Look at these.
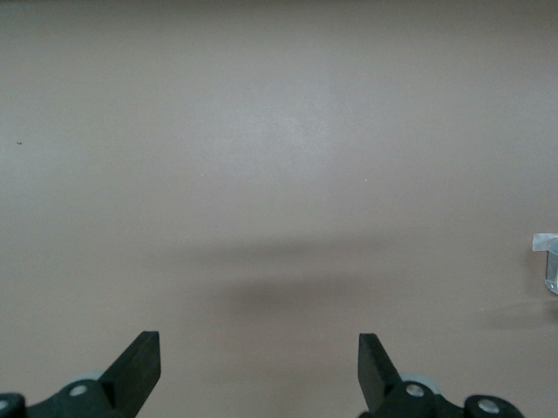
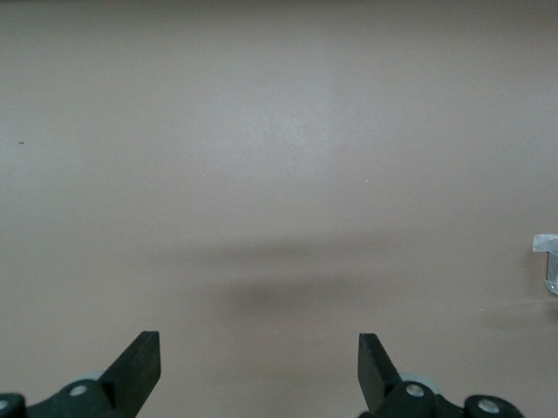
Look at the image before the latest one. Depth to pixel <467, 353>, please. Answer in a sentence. The distance from the camera to pixel <467, 353> comes out to 596 mm.
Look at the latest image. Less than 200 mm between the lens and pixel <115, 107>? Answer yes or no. no
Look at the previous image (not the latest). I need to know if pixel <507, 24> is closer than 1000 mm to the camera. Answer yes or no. yes
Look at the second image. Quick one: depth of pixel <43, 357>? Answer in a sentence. The estimated depth of pixel <43, 357> from the camera is 603 mm.
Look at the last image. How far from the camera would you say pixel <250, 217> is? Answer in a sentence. The camera is separated from pixel <250, 217> by 577 mm.
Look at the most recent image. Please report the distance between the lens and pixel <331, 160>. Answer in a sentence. Looking through the camera, pixel <331, 160> is about 568 mm away.
